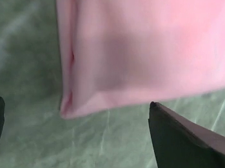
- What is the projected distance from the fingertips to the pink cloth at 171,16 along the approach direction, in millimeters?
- The pink cloth at 171,16 is 58 mm ahead.
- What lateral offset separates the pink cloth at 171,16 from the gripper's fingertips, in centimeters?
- Should be 6.3 cm to the right.
